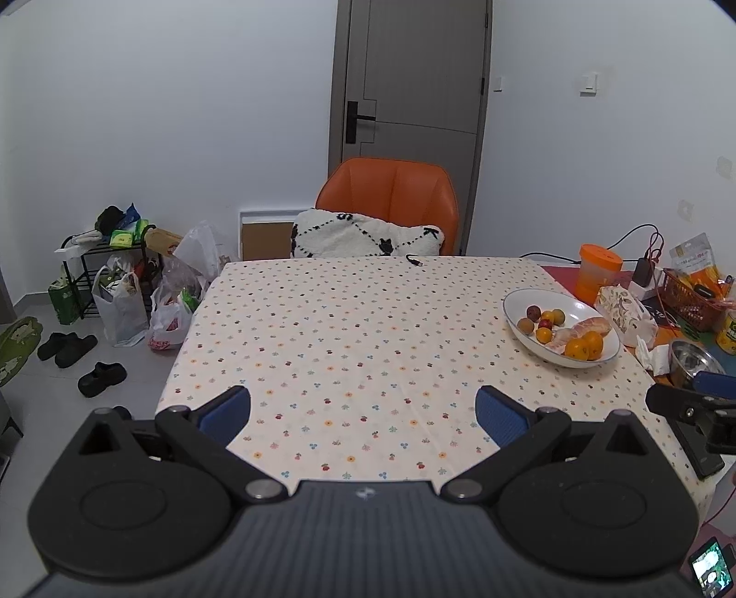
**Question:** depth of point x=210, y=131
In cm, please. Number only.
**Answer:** 142.2

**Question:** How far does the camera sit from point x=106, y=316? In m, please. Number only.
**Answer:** 1.336

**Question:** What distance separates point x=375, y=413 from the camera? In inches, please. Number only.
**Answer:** 13.2

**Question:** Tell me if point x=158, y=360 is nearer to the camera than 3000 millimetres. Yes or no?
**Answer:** Yes

